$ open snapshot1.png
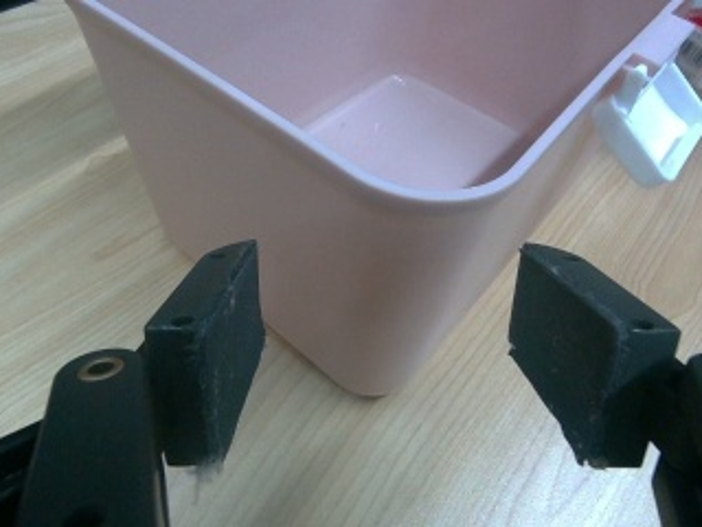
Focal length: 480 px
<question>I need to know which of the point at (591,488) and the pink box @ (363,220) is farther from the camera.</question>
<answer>the point at (591,488)</answer>
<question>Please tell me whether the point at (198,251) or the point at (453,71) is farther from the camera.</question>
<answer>the point at (453,71)</answer>
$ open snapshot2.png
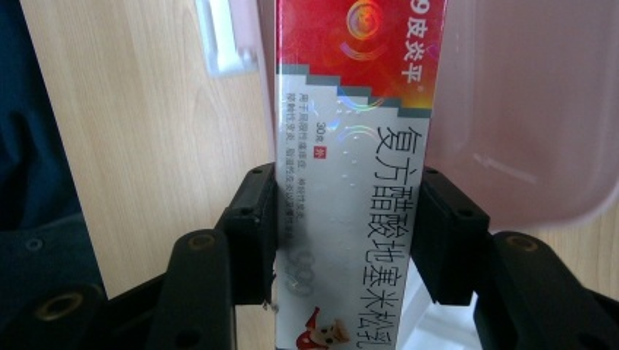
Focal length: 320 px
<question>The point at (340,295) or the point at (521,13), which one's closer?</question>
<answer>the point at (340,295)</answer>
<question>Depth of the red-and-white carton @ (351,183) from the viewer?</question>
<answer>around 8.8 cm</answer>
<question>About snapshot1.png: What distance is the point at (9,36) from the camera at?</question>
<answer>around 33.3 cm</answer>
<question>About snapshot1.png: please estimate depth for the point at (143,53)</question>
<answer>around 12.9 cm</answer>
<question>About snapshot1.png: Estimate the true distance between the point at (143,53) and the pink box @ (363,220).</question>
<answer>around 7.9 cm</answer>
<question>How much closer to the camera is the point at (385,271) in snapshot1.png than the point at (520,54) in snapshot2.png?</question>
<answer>12.4 cm</answer>
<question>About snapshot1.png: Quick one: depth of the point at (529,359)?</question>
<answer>around 9.9 cm</answer>
